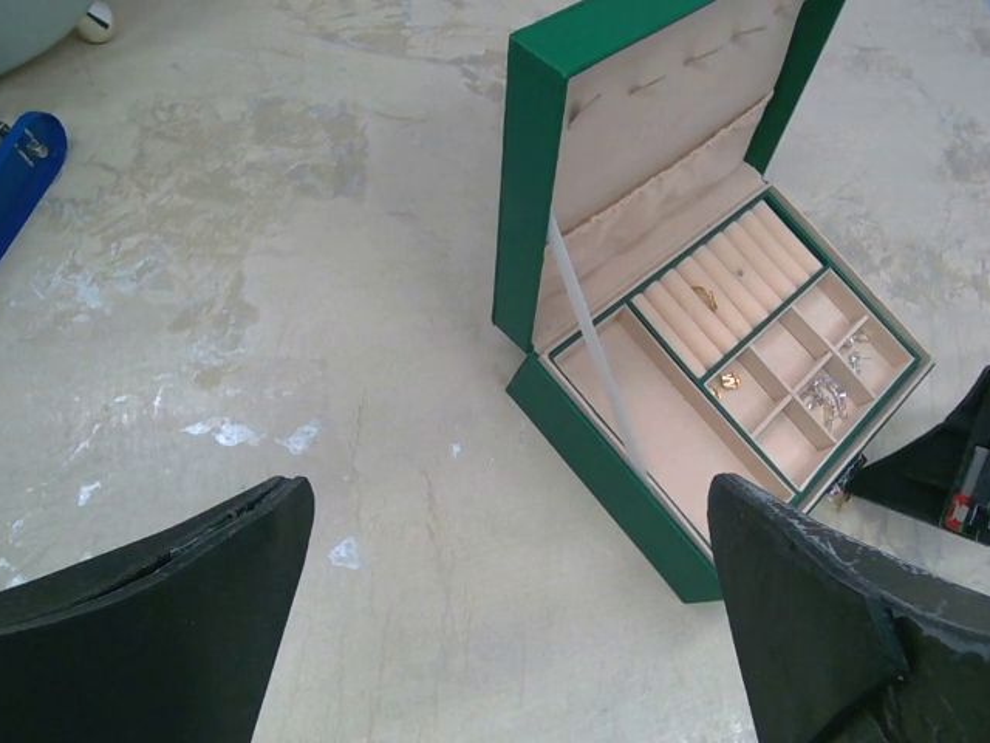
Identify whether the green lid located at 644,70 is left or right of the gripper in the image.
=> Right.
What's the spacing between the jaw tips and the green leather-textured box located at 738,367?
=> About 0.303 m.
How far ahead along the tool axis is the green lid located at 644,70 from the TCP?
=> About 0.215 m.
